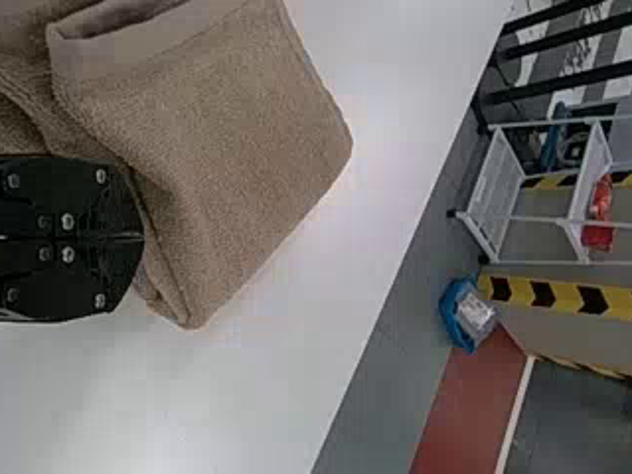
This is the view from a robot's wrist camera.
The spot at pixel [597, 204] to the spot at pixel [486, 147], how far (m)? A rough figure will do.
Looks like 0.62 metres.

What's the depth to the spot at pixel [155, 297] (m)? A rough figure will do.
0.25 metres from the camera.

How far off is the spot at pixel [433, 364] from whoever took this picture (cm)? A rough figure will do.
Approximately 198 centimetres.

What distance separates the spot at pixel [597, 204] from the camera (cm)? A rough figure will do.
180 centimetres.

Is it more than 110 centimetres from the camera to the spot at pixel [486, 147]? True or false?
True

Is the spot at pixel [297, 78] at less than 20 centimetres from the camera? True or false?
False

